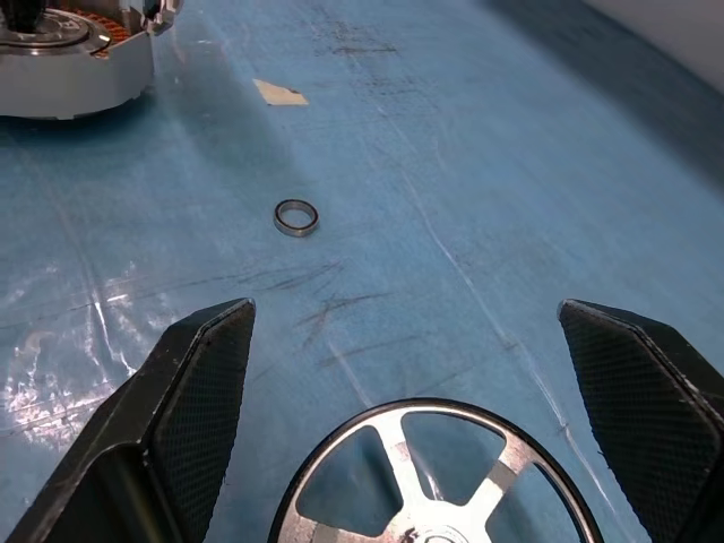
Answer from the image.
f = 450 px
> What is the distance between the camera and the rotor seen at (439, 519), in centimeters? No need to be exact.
Around 11 cm
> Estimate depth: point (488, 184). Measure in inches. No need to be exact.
Around 10 in
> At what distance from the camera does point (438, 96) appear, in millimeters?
Around 307 mm
